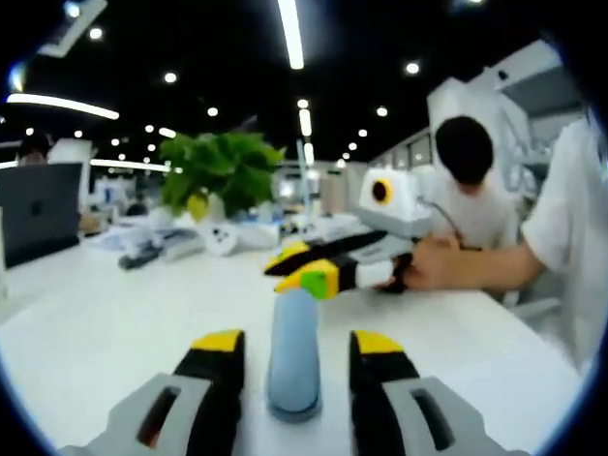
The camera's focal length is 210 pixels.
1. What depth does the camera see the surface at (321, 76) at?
It's 2670mm away.
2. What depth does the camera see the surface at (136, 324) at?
It's 124mm away.
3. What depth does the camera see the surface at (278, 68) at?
It's 2446mm away.
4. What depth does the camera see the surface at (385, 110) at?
It's 3260mm away.
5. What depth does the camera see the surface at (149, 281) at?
It's 215mm away.
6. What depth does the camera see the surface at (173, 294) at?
It's 193mm away.
